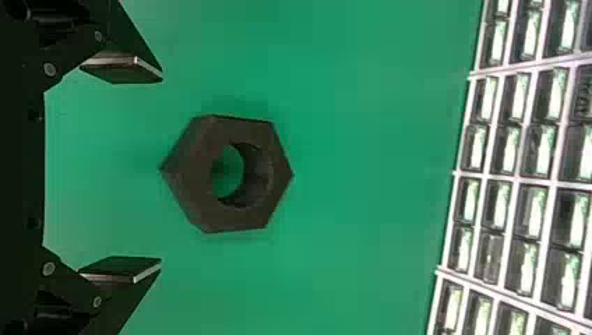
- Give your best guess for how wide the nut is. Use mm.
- Approximately 98 mm.
